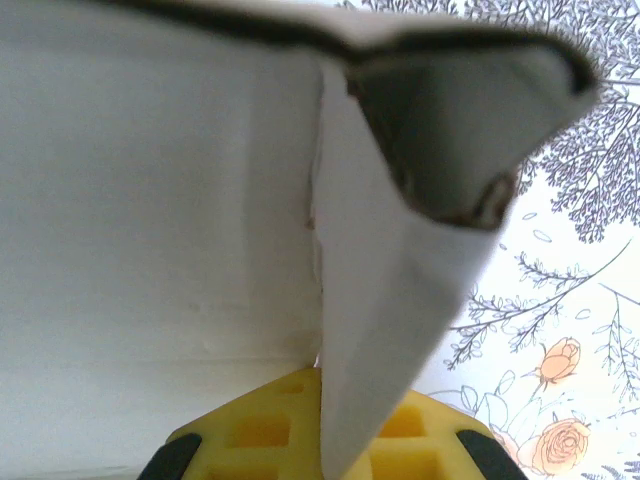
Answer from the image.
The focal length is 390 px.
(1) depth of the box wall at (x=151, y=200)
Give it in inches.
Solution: 4.3 in
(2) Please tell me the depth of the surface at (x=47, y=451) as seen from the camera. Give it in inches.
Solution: 4.5 in
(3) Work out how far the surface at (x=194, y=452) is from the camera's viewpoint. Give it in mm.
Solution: 59 mm
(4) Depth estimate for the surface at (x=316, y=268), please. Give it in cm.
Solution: 12.1 cm
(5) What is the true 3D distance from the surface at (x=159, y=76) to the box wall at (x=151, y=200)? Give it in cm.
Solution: 3.3 cm
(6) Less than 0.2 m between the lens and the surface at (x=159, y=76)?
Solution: Yes
